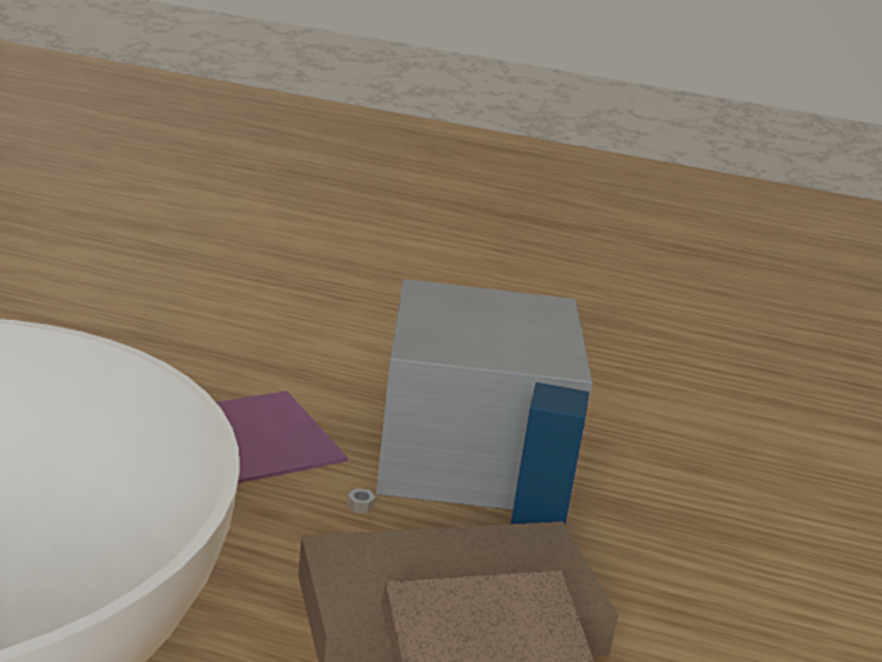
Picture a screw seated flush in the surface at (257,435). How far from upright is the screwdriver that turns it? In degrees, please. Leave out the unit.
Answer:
0
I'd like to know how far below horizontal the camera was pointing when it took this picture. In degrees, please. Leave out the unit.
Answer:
24
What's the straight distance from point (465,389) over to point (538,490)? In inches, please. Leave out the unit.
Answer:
2.5
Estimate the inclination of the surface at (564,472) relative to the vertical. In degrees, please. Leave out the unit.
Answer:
0
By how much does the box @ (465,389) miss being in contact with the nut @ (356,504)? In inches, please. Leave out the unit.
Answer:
0.3
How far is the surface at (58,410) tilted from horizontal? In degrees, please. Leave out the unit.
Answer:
65
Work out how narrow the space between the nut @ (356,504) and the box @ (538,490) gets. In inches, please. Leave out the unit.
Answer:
2.8
